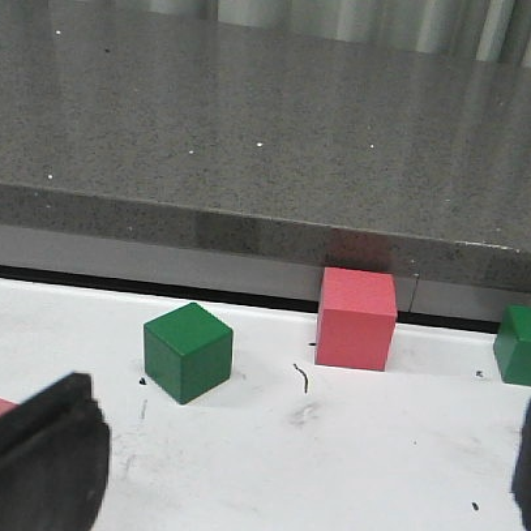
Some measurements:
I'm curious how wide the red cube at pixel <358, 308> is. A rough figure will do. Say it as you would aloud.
Six centimetres.
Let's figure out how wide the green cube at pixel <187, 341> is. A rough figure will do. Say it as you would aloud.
Eight centimetres.
